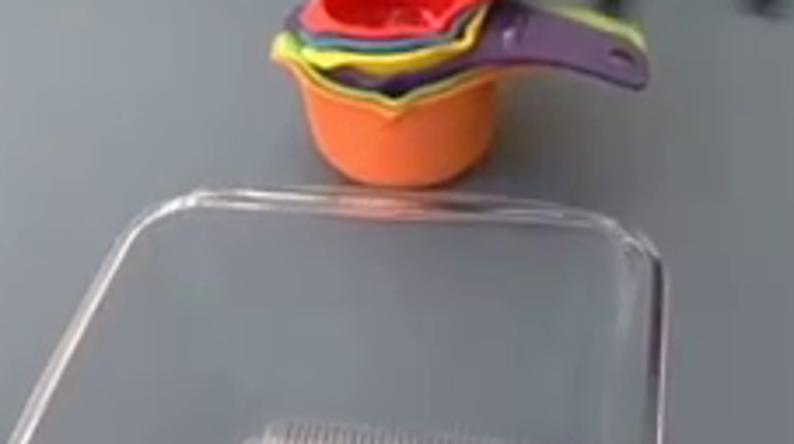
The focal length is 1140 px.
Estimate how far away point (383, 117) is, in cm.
42.9
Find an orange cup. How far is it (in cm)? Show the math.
Pixel: (407, 145)
Opposite edges: (311, 124), (492, 131)
Size in pixels = √((492 - 311)² + (131 - 124)²) = 181 px
True size ≈ 7.2 cm
Distance from the camera = focal length · true size / size in pixels = 1140 · 7.2 / 181 = 45.3 cm
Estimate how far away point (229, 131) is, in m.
0.506
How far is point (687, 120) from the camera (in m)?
0.491
